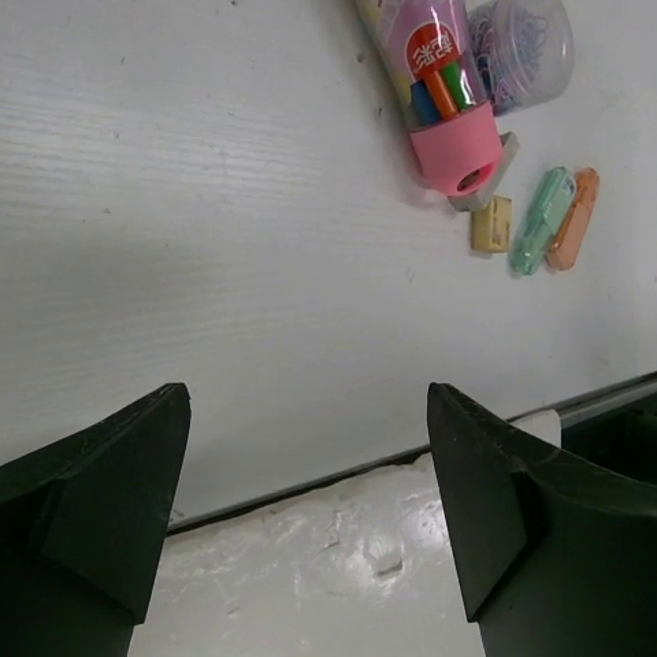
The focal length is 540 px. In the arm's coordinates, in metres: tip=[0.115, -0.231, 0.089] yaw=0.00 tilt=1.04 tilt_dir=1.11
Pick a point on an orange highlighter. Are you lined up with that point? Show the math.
Orange highlighter: at (565, 245)
Going straight down, the gripper lands at: (183, 376)
Error right in the image ≈ 0.268 m
Error up in the image ≈ 0.076 m
Image right, in the arm's axes = (cos(yaw), sin(yaw)) = (cos(0.00), sin(0.00)) = (1.000, 0.000)
Image up, in the arm's axes = (-sin(yaw), cos(yaw)) = (0.000, 1.000)
Move = error right · image right + error up · image up = 0.268 · (1.000, 0.000) + 0.076 · (0.000, 1.000) = (0.268, 0.076) m
Target = tip + move = (0.115, -0.231) + (0.268, 0.076) = (0.383, -0.155) m
Distance to move = √(0.268² + 0.076²) = 0.279 m
Lined up (within 0.02 m)? 0.279 ≥ 0.02, so no
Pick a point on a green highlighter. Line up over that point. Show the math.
Green highlighter: at (555, 197)
Going straight down, the gripper lands at: (183, 376)
Error right in the image ≈ 0.253 m
Error up in the image ≈ 0.107 m
Image right, in the arm's axes = (cos(yaw), sin(yaw)) = (cos(0.00), sin(0.00)) = (1.000, 0.000)
Image up, in the arm's axes = (-sin(yaw), cos(yaw)) = (0.000, 1.000)
Move = error right · image right + error up · image up = 0.253 · (1.000, 0.000) + 0.107 · (0.000, 1.000) = (0.253, 0.107) m
Target = tip + move = (0.115, -0.231) + (0.253, 0.107) = (0.368, -0.124) m
Distance to move = √(0.253² + 0.107²) = 0.275 m
Lined up before moving (within 0.02 m)? 0.275 ≥ 0.02, so no
